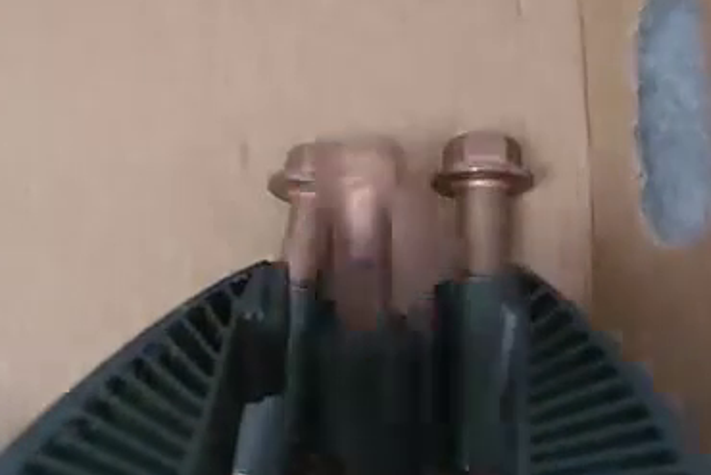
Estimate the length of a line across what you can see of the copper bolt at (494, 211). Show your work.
Physical span ≈ 2.6 cm
Edge pixels: (466, 132), (510, 256)
Span in the image = √((510 − 466)² + (256 − 132)²) = 132 px
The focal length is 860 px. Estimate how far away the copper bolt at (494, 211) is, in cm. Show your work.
Depth = focal length × physical span ÷ span in the image = 860 × 2.6 ÷ 132 = 16.9 cm
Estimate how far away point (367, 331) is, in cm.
13.8
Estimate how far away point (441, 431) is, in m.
0.144
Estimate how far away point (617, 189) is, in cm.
17.4
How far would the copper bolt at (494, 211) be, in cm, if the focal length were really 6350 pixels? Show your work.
Depth = focal length × physical span ÷ span in the image = 6350 × 2.6 ÷ 132 = 125.1 cm
